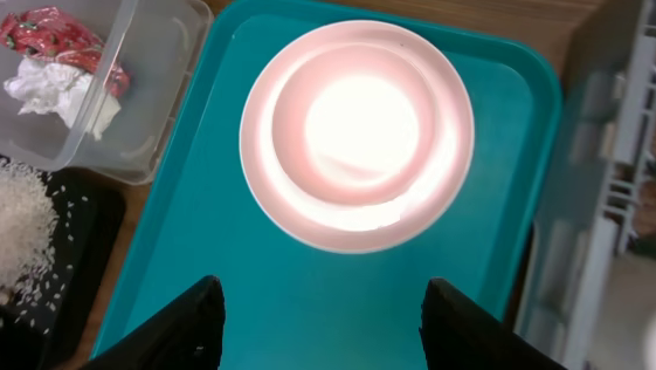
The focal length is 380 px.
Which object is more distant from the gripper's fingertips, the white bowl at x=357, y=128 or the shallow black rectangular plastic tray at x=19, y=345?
The shallow black rectangular plastic tray
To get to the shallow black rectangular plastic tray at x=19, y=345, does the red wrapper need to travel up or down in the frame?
Down
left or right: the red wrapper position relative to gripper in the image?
Left
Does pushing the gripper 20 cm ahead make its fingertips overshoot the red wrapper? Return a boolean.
False
